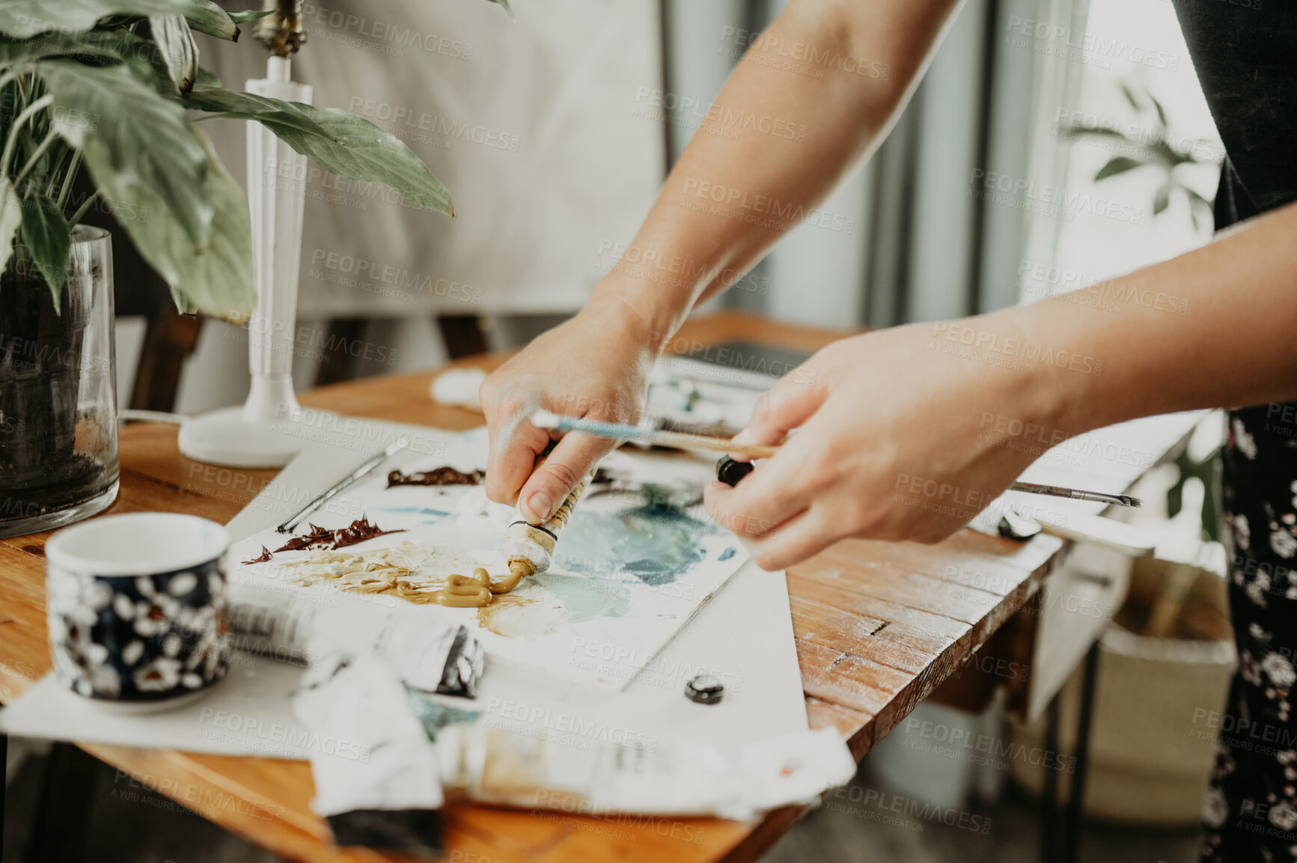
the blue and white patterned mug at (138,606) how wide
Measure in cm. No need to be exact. Around 6 centimetres.
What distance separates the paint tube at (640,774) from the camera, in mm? Around 409 millimetres.
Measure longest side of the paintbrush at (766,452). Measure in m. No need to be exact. Around 0.22 metres.
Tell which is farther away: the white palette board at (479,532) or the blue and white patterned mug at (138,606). The white palette board.
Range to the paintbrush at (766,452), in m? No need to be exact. Around 0.48 metres.
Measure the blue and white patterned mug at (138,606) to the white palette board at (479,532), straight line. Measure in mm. Around 201 millimetres.
